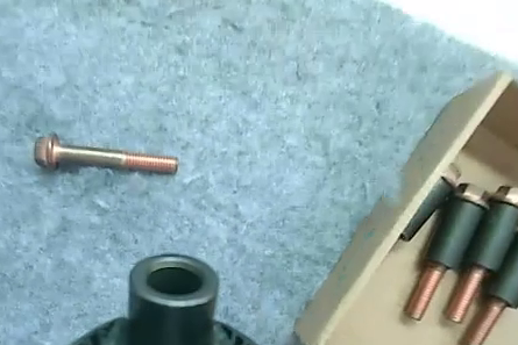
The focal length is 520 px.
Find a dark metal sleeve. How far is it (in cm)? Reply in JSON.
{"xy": [462, 214], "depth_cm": 27.0}
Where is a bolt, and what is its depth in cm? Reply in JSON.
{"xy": [51, 155], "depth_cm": 27.7}
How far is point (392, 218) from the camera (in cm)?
24.5
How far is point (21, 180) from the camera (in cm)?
29.1
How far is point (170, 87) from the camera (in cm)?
29.0
